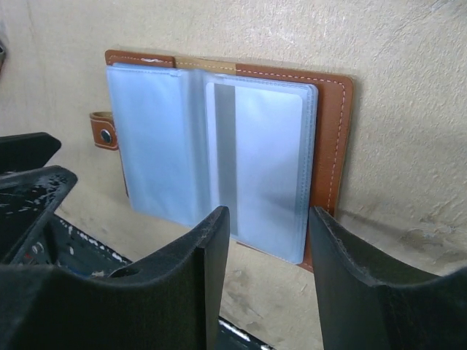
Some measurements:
- How far laterally do the gripper fingers have to travel to be aligned with the card holder at (215, 130)? Reply in plain English.
- 2.9 centimeters left.
- After a 2 centimeters push forward along its pointing axis, is the end effector still shy of the card holder at (215, 130)?
- yes
